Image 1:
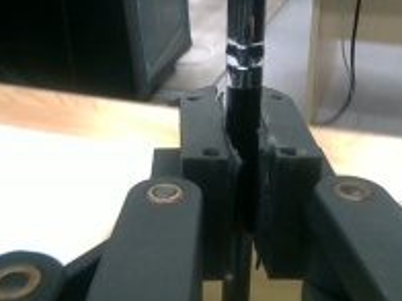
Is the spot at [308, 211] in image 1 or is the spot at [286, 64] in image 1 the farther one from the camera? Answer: The spot at [286, 64] in image 1
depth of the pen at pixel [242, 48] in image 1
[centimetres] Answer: ~9.0 centimetres
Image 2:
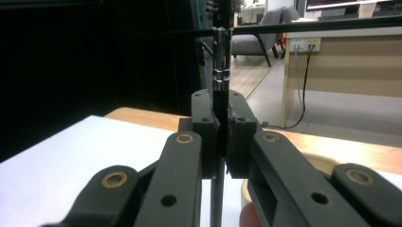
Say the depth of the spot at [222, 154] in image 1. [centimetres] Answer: ~8.5 centimetres
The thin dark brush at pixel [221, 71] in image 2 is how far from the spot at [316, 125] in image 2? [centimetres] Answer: ~185.8 centimetres
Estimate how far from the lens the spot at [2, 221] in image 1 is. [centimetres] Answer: ~29.6 centimetres
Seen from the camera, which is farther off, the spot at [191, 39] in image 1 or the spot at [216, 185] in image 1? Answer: The spot at [191, 39] in image 1
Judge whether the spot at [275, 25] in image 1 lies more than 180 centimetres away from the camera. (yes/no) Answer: Yes
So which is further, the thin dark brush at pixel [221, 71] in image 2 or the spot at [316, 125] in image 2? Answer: The spot at [316, 125] in image 2
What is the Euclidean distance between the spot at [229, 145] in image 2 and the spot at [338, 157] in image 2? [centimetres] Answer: ~36.1 centimetres
